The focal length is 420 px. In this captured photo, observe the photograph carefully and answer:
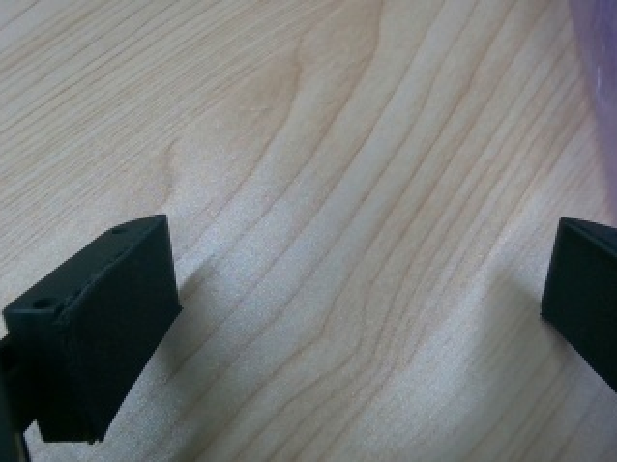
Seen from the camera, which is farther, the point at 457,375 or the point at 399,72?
the point at 399,72

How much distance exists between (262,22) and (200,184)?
0.06 meters

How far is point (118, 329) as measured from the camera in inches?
2.78

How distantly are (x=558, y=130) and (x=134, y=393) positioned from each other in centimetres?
12.9

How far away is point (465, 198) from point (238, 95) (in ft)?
0.24

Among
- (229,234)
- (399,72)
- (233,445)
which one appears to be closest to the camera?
(233,445)

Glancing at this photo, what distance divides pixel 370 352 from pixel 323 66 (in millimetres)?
87

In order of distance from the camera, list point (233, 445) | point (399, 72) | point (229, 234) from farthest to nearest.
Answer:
point (399, 72) → point (229, 234) → point (233, 445)

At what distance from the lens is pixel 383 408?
3.48 inches

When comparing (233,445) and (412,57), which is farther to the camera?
(412,57)

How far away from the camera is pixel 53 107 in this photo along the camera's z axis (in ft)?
0.42

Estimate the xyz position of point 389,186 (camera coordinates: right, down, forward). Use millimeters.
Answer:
(22, -12, 112)

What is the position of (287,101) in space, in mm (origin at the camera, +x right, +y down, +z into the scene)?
(-6, -39, 125)

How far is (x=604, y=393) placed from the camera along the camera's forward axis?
0.288 feet

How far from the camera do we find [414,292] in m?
0.10

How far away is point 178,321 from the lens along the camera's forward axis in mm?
98

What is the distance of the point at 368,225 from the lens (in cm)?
10.7

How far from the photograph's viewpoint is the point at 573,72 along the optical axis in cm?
12.7

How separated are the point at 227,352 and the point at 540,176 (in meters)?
0.09

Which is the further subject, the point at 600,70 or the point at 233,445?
the point at 600,70

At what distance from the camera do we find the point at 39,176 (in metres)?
0.12

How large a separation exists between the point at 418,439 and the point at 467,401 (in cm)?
1.3

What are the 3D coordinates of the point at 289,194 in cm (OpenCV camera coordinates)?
(-0.5, -1.0, 11.2)
